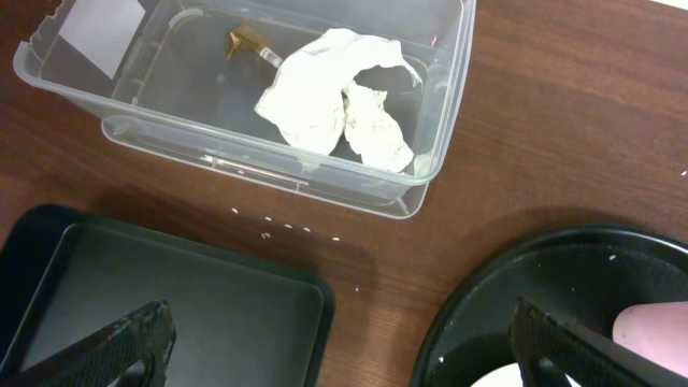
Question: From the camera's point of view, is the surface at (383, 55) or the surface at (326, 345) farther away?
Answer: surface at (383, 55)

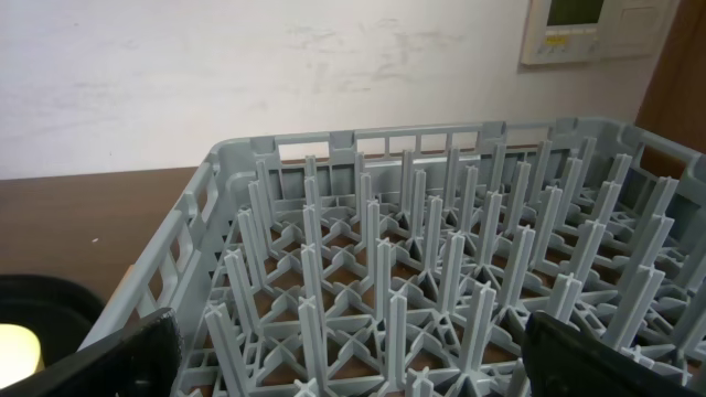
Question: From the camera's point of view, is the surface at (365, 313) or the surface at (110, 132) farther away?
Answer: surface at (110, 132)

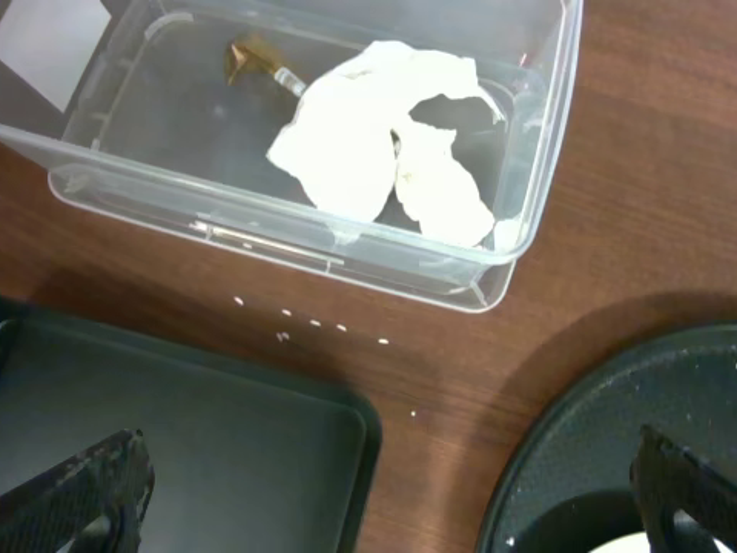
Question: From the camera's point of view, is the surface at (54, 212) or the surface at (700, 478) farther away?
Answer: surface at (54, 212)

